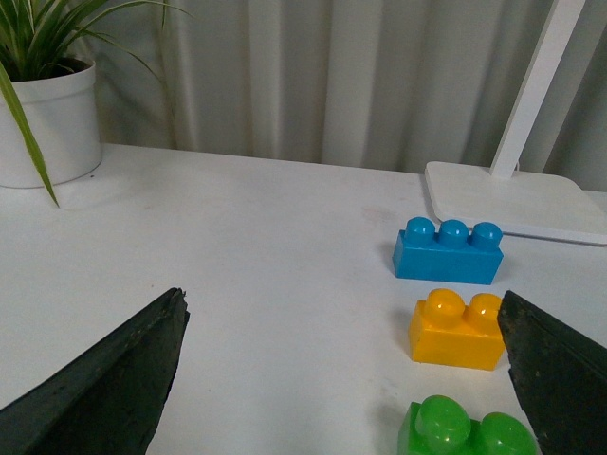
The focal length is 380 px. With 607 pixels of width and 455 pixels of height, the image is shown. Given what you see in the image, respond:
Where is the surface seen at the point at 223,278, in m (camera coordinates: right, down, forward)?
(-0.077, 0.044, 0.365)

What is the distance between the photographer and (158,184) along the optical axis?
0.512m

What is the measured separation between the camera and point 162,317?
0.275 feet

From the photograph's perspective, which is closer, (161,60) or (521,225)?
(521,225)

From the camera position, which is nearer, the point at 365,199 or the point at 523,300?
the point at 523,300

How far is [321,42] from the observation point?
0.573 meters

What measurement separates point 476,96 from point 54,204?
1.942ft

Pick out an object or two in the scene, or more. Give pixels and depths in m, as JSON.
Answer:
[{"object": "potted plant", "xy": [46, 105], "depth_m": 0.423}]

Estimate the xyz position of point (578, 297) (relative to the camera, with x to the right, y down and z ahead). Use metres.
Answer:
(0.268, 0.063, 0.365)

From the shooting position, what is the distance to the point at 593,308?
0.353m

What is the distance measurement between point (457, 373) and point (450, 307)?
0.058 metres

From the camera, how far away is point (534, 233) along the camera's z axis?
44.5cm

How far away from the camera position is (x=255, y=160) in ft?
1.966

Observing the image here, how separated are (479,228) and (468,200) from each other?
0.141 m

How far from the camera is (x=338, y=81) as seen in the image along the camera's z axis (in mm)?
578

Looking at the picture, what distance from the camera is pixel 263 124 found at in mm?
630

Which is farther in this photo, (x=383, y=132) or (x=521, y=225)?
(x=383, y=132)

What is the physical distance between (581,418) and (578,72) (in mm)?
610
